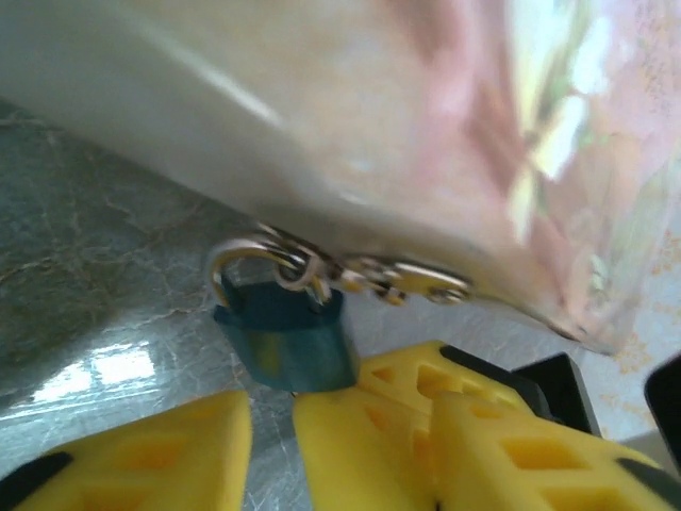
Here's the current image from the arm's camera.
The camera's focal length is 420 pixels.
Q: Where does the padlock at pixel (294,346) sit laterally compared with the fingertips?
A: 0.4 inches to the left
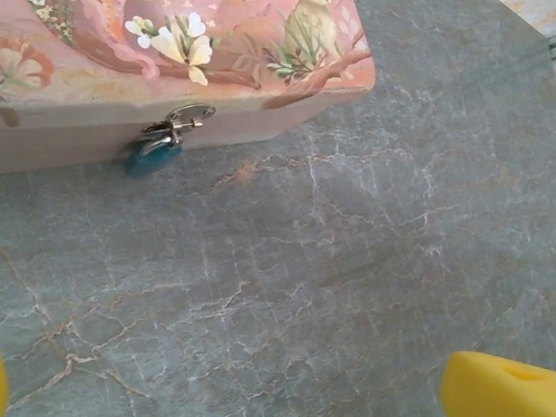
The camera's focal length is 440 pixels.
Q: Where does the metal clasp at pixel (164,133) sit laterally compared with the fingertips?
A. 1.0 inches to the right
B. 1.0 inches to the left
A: B
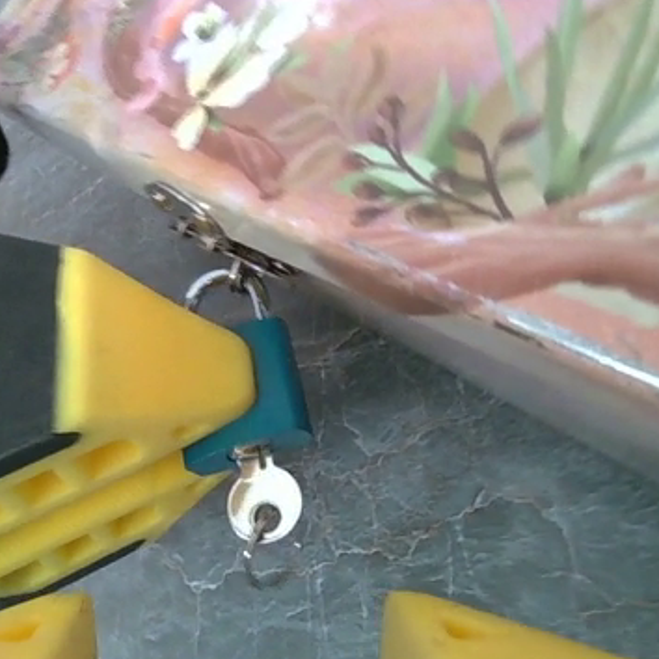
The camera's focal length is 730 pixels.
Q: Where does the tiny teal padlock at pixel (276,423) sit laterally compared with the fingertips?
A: 0.3 inches to the right
